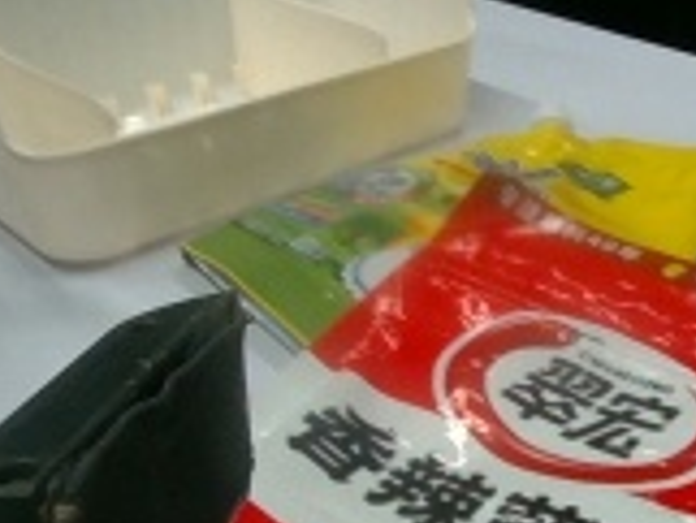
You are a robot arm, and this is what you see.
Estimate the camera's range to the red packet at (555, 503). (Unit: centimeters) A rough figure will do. About 22 centimeters from the camera.
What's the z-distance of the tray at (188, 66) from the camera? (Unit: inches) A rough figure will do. Around 20 inches.
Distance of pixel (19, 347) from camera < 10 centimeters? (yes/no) no
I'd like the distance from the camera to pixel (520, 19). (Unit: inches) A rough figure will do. The depth is 26 inches.
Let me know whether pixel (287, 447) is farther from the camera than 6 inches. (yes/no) yes
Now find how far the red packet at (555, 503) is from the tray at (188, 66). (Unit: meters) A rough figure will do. Roughly 0.35 meters.
